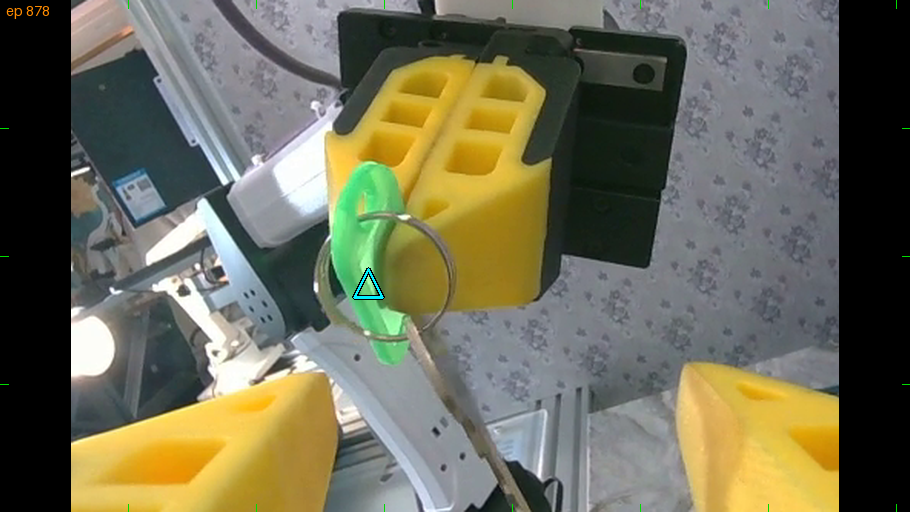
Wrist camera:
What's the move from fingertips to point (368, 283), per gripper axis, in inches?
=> You'd move 0.9 inches left, 0.3 inches up and 0.7 inches forward.
